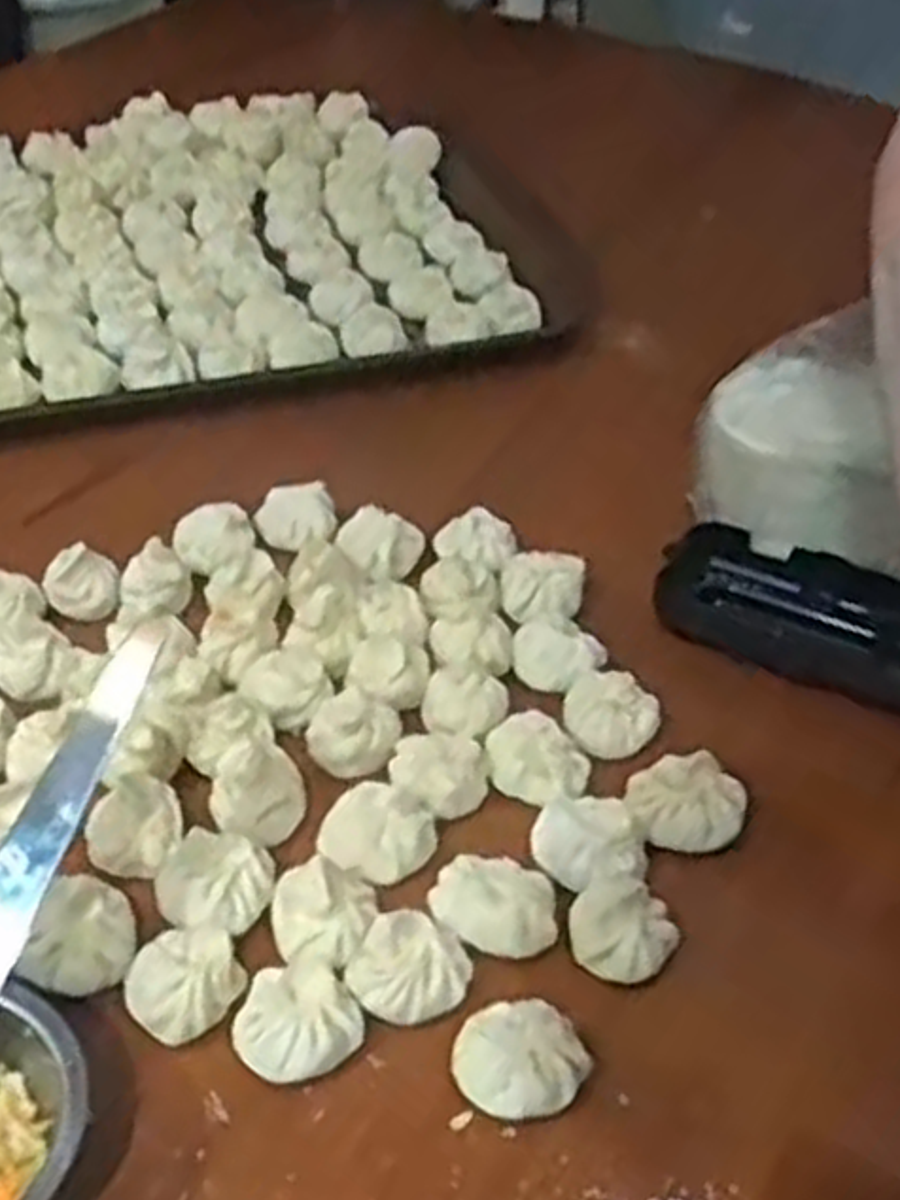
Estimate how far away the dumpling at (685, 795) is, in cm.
42.6
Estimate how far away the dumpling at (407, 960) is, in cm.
37.9
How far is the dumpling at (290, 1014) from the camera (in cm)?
36.5
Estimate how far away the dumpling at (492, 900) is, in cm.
39.6
